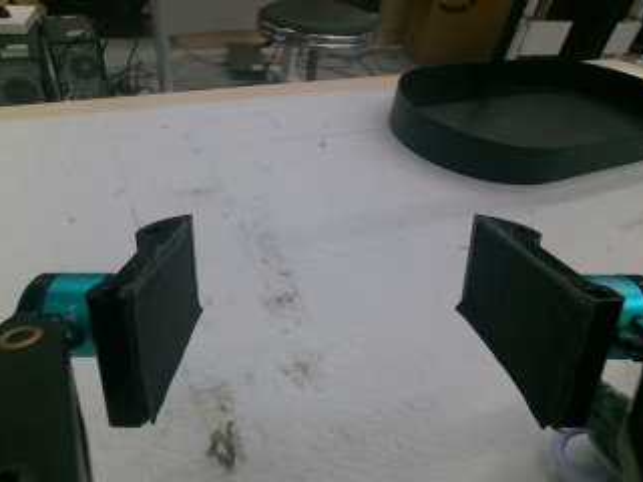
> From pixel [234, 67], how far is pixel [461, 354] (mm)?
2163
> Tell me the distance from the viewpoint to pixel [258, 77]. Answer in mm.
2101
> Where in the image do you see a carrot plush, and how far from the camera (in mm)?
can't see any carrot plush
> Locate the tray and estimate the distance from the camera (mm).
[541, 151], 305 mm
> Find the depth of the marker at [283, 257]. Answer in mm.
not in frame
